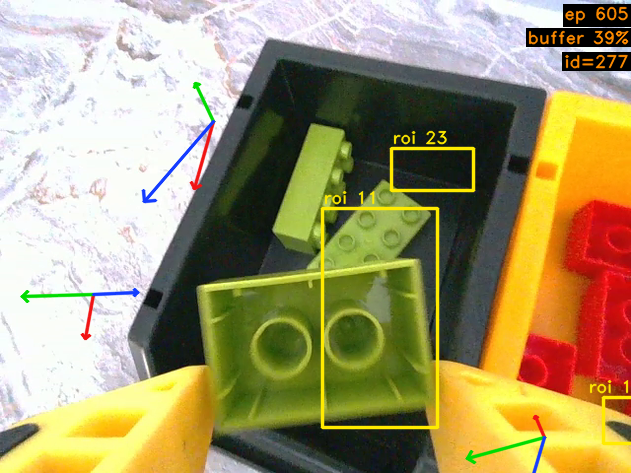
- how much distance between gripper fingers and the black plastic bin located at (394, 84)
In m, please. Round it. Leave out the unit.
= 0.12
